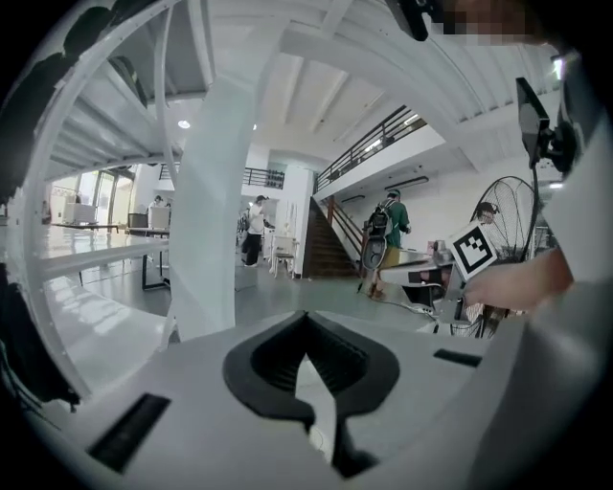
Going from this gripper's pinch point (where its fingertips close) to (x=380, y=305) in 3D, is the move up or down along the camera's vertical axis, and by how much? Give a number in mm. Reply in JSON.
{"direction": "down", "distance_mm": 825}

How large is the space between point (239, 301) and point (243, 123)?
64.35 inches

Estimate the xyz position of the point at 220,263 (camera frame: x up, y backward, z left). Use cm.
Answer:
(-7.9, -47.2, 30.5)

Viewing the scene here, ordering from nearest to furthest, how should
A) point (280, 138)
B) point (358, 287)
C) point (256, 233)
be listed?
point (358, 287) → point (256, 233) → point (280, 138)

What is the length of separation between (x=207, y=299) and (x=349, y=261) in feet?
11.316

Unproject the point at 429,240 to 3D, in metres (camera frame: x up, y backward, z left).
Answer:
(0.024, -2.823, -2.944)

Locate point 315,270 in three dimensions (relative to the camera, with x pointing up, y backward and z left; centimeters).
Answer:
(-60.7, -300.2, -20.6)

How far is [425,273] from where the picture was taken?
186mm

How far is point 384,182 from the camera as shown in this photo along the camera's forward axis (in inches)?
145.84

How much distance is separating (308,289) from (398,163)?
2939 mm

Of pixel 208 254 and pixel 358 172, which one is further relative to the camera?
pixel 358 172

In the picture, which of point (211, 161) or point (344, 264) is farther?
point (344, 264)

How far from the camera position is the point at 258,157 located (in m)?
6.311

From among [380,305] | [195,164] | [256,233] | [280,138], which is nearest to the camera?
[195,164]

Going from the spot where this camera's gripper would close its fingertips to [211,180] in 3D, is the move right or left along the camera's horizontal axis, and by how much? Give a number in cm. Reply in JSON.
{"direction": "left", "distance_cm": 34.5}

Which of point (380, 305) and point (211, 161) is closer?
point (211, 161)

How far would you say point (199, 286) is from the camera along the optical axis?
454mm

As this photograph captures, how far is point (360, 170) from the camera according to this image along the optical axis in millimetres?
3560

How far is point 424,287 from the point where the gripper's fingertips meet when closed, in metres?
0.228

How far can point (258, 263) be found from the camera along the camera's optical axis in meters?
3.628

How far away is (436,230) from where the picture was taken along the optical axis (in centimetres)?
267.7

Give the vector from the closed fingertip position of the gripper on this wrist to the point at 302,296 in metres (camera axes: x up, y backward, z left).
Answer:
(-0.698, -1.801, 0.058)

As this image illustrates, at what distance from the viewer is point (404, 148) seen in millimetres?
2154

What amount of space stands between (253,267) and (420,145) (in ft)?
13.569

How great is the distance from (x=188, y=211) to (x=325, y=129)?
26.080 feet

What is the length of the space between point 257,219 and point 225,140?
2.754m

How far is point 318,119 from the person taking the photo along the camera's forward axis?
5.241 m
